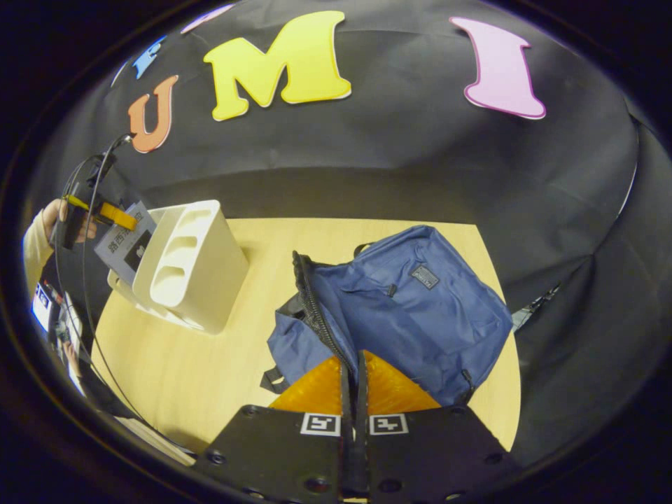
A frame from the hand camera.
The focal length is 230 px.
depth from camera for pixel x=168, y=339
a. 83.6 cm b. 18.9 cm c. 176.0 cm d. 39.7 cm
d
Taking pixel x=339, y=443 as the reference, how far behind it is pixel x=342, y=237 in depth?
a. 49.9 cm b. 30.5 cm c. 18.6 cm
a
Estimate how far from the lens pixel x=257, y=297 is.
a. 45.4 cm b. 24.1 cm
a
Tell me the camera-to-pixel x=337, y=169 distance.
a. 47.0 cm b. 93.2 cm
a
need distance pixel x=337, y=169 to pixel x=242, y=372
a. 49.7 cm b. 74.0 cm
a
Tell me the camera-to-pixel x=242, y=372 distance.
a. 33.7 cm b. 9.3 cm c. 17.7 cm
a
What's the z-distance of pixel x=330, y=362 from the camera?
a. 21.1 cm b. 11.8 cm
b
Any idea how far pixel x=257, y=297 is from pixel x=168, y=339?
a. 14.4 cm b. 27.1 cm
b
